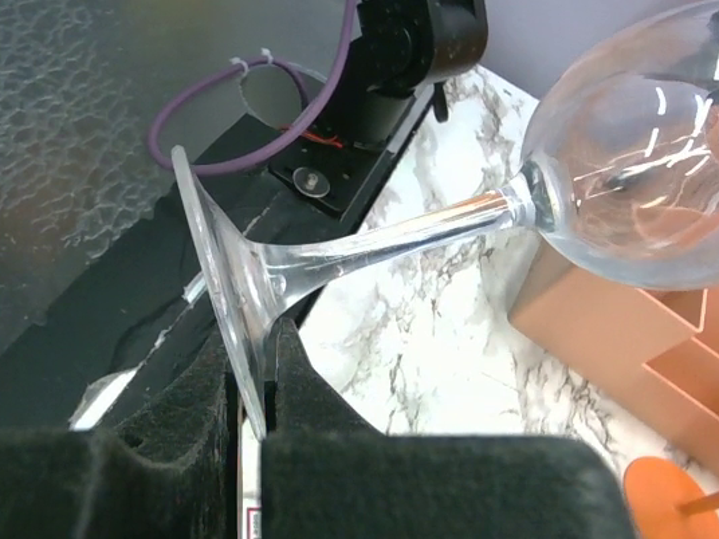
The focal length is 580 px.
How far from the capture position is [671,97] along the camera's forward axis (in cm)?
12.9

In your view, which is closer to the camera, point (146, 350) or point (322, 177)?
point (146, 350)

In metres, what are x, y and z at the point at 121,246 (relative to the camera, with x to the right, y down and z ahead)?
(-0.150, -0.015, 0.350)

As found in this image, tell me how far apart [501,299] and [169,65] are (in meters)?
0.33

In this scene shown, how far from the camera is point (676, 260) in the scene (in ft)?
0.44

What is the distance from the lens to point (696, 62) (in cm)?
12.9

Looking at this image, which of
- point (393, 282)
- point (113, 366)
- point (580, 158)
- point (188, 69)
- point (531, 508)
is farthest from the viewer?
point (188, 69)

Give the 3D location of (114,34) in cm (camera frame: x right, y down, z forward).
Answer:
(-20.6, -19.8, 46.1)

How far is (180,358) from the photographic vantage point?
32.7cm

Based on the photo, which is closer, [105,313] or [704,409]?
[105,313]

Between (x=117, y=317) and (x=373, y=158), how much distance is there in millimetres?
257

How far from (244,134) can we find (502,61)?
39.6 centimetres

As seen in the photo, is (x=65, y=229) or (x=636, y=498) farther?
(x=636, y=498)

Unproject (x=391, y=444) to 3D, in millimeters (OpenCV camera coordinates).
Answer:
(2, 10, 34)

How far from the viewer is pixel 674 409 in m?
0.44

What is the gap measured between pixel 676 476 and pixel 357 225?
0.923 ft

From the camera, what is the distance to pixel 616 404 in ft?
1.49

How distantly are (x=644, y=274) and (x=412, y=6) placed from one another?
0.998 feet

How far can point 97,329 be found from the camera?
0.31 metres

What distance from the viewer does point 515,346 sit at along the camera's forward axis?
0.45m

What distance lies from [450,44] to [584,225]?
0.29 meters

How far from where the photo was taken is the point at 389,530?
3.1 centimetres

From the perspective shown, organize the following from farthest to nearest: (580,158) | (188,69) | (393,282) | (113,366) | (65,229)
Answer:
(188,69), (393,282), (65,229), (113,366), (580,158)
